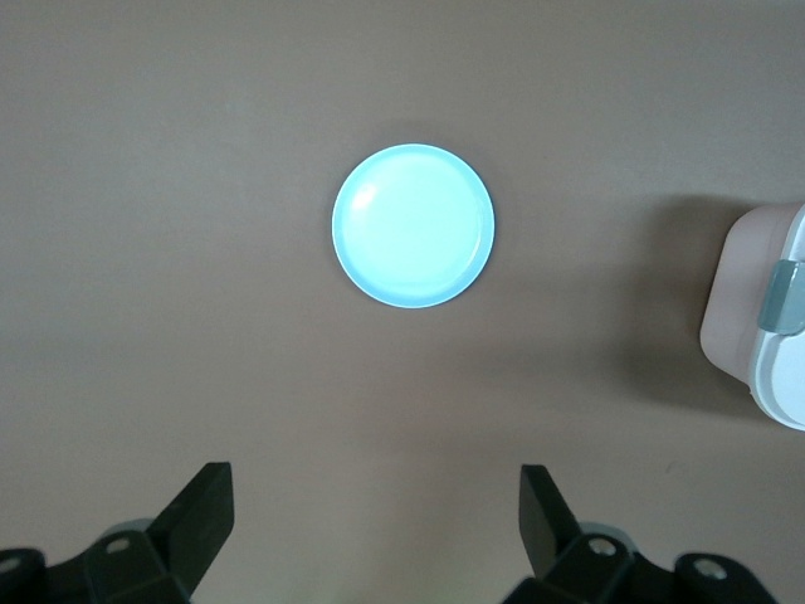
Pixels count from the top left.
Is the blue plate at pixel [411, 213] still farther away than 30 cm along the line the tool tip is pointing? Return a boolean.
True
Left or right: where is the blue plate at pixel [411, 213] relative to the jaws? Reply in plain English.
Relative to my fingers, the blue plate at pixel [411, 213] is on my right.
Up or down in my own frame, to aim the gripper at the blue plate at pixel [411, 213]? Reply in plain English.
To aim directly at the blue plate at pixel [411, 213], the end effector must shift, in its own frame, up.
